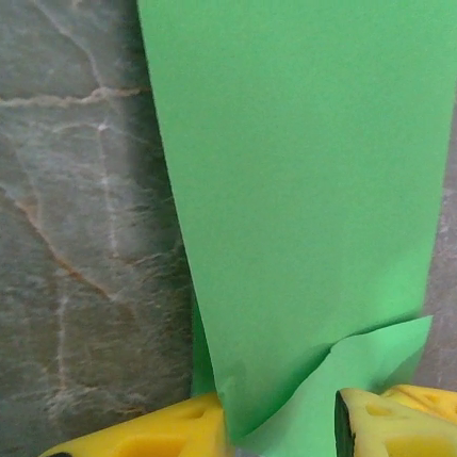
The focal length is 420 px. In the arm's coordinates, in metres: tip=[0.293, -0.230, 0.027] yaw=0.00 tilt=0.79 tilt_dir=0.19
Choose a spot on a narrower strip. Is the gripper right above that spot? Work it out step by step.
Narrower strip: pixel (308, 181)
Going straight down, the gripper lands at: (247, 385)
Error right in the picture ≈ 0.022 m
Error up in the picture ≈ 0.048 m
Picture right, in the arm's axes = (cos(yaw), sin(yaw)) = (cos(0.00), sin(0.00)) = (1.000, 0.000)
Picture up, in the arm's axes = (-sin(yaw), cos(yaw)) = (0.000, 1.000)
Move = error right * picture right + error up * picture up = 0.022 * (1.000, 0.000) + 0.048 * (0.000, 1.000) = (0.022, 0.048) m
New position = tip + move = (0.293, -0.230) + (0.022, 0.048) = (0.315, -0.182) m
Distance to move = sqrt(0.022^2 + 0.048^2) = 0.053 m
Lined up (within 0.02 m)? 0.053 >= 0.02, so no
